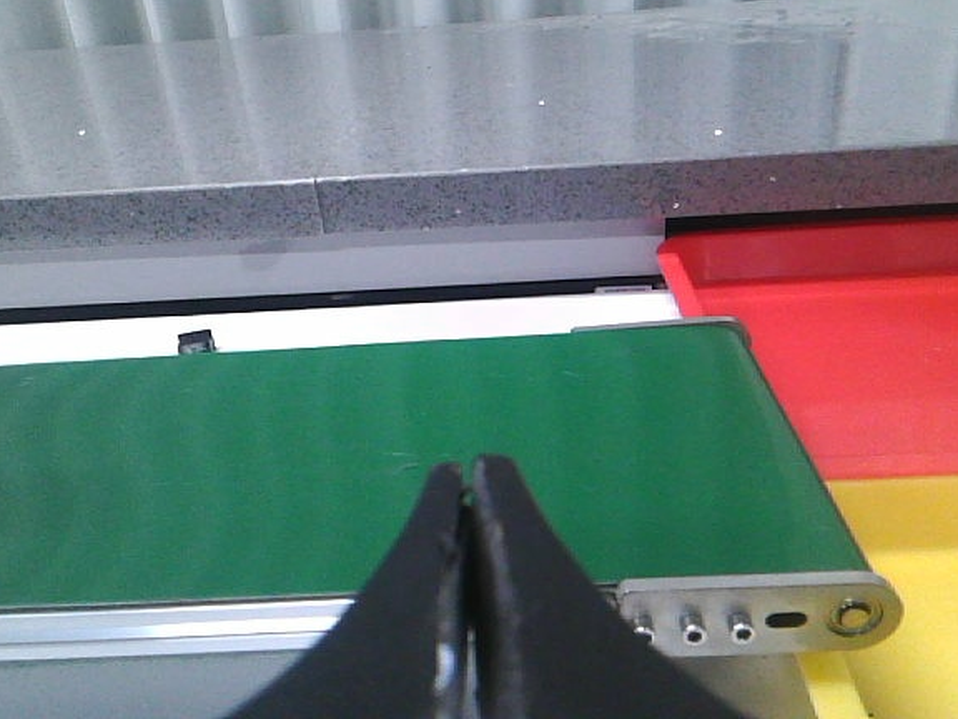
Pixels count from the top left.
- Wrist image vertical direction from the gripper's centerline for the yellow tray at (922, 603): Down
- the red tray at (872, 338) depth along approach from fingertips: 34 centimeters
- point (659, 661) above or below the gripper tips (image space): Below
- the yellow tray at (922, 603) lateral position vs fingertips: Right 17 centimeters
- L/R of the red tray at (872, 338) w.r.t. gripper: Right
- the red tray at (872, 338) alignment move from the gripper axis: Right 23 centimeters; down 12 centimeters
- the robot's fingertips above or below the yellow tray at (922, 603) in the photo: Above
